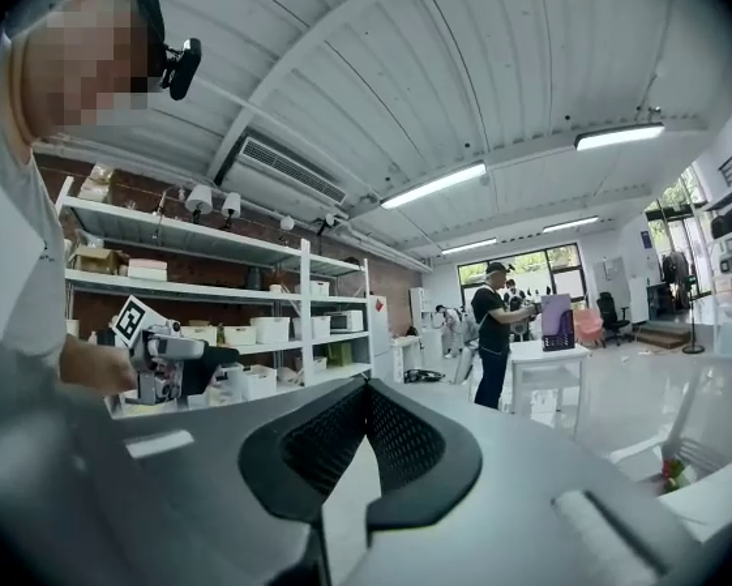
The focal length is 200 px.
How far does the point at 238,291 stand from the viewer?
1.36 meters

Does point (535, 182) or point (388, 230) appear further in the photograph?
point (388, 230)

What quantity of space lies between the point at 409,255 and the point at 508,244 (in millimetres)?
2702

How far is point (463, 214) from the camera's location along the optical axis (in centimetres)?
328.0

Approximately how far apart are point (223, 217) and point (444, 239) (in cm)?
395.1

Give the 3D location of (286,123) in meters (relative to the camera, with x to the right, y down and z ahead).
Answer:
(-0.729, -1.520, 1.361)

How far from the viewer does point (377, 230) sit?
3.88m

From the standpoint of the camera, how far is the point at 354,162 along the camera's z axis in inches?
77.74

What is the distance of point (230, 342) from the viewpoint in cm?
131.0

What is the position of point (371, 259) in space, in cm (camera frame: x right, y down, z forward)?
(10.7, -70.0, 402.3)

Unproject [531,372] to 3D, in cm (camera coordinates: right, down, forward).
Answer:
(129.6, 64.6, 123.8)

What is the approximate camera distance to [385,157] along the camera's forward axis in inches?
75.42

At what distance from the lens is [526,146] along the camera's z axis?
1.45m

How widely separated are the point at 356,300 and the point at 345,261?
0.52 meters

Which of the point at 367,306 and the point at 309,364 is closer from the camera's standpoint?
the point at 309,364

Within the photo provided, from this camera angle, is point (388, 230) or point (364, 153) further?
point (388, 230)

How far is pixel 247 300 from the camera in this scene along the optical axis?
1.84m

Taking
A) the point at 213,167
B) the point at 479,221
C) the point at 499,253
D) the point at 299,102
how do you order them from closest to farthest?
the point at 299,102 < the point at 213,167 < the point at 479,221 < the point at 499,253

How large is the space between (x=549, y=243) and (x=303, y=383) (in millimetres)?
5949

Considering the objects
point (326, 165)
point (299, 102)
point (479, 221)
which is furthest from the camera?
point (479, 221)

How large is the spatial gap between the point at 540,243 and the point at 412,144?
4518mm

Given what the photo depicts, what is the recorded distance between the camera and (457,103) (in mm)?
1199

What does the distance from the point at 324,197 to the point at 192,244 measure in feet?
5.08
